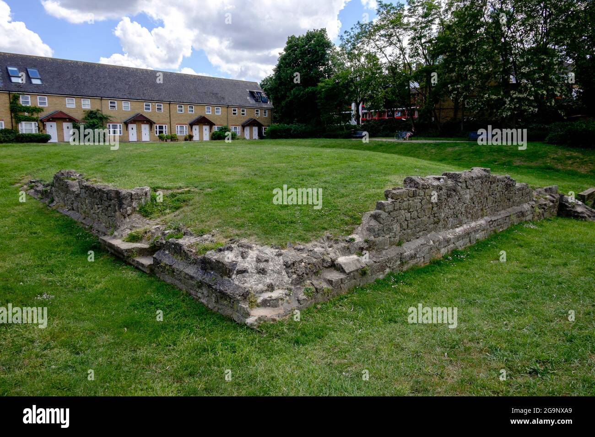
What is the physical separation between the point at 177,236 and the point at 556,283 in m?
9.38

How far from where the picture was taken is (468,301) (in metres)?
8.02

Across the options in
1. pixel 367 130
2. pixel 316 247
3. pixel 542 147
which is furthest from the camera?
pixel 367 130

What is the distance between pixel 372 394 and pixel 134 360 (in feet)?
12.0

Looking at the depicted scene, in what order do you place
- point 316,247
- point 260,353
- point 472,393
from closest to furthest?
point 472,393, point 260,353, point 316,247

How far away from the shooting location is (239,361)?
5.68 m

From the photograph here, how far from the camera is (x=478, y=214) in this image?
13.4m

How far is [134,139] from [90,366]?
49387 mm

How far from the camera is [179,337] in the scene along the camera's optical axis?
20.9ft

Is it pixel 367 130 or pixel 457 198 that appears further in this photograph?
pixel 367 130

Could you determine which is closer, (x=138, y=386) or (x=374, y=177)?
(x=138, y=386)

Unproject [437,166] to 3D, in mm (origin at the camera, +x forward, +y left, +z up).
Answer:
(19547, -7494, 2800)

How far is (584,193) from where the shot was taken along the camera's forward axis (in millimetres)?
18156

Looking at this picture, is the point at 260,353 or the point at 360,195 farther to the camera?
the point at 360,195

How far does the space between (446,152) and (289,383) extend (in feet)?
95.6

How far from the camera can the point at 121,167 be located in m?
17.9

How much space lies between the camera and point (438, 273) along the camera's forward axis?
979 centimetres

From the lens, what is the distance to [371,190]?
504 inches

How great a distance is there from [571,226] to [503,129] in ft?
76.1

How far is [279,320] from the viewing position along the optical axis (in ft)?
22.4

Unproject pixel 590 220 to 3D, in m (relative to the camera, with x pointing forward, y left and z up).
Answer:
(16.14, -12.93, -0.09)

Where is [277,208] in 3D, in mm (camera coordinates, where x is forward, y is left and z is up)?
(10938, 609, 294)

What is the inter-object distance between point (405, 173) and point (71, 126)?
42688 millimetres
